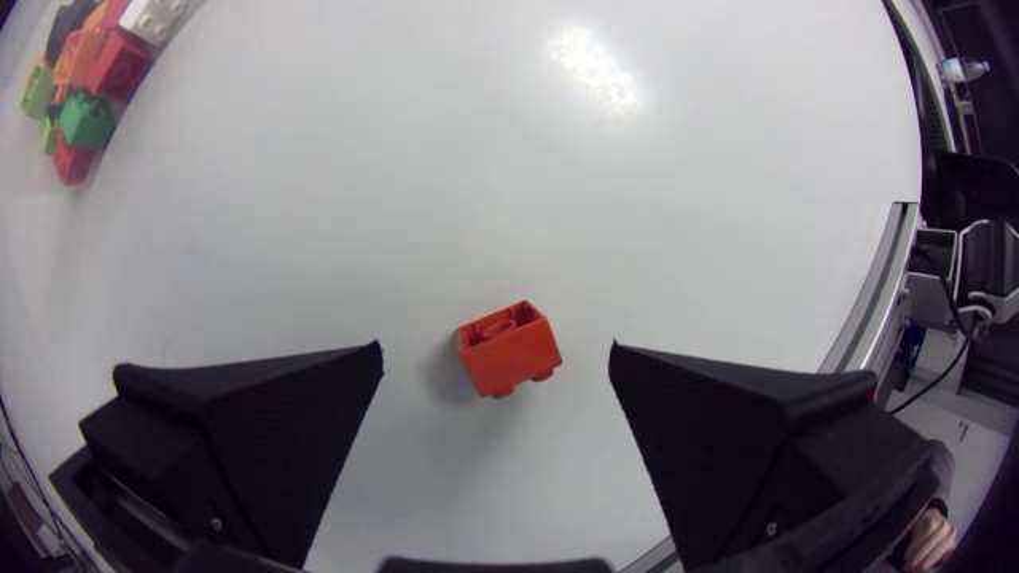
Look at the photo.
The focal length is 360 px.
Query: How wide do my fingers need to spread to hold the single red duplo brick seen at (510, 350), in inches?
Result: It's about 1.2 inches across.
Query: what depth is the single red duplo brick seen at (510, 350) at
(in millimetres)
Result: Close to 119 millimetres.
